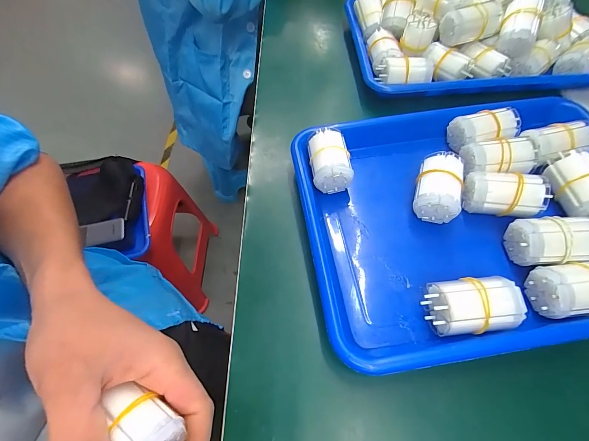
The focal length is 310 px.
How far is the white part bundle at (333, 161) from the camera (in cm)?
32.0
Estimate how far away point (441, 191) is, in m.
0.277
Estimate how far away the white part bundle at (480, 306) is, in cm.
23.6
